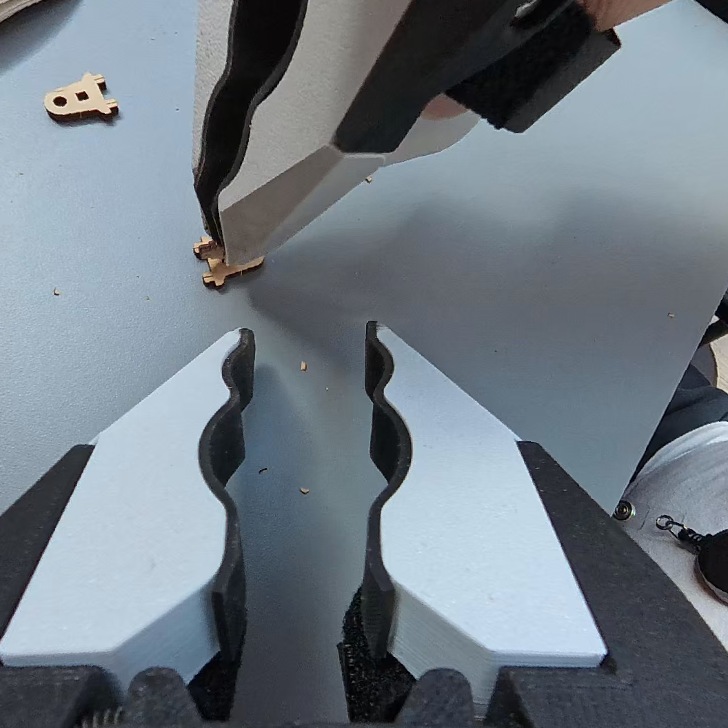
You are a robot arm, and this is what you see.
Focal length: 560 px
[request] Straight-line distance, the surface at (x=123, y=475) to the surface at (x=536, y=7)?
[A] 9.2 cm [B] 4.7 cm
[reply] [A] 9.2 cm
[request] Tell me how far into the scene the surface at (x=447, y=218) sits, measured from the camera.
[A] 41.9 cm [B] 19.9 cm [C] 4.5 cm [D] 9.4 cm
[reply] [B] 19.9 cm
[request] Which lies at the greater depth: the surface at (x=536, y=7) or the surface at (x=15, y=280)?
[A] the surface at (x=536, y=7) [B] the surface at (x=15, y=280)
[reply] [B] the surface at (x=15, y=280)
[request] distance from the surface at (x=268, y=271) to the surface at (x=15, y=280)?
[A] 11.4 cm [B] 7.2 cm
[reply] [B] 7.2 cm
[request] Would you say the surface at (x=268, y=271) is behind the surface at (x=467, y=176), depth-wise, from the camera's view?
[A] Yes [B] No
[reply] [B] No
[request] Of the two, the surface at (x=123, y=475) and the surface at (x=340, y=629), which one is farther back?
[A] the surface at (x=340, y=629) [B] the surface at (x=123, y=475)
[reply] [A] the surface at (x=340, y=629)
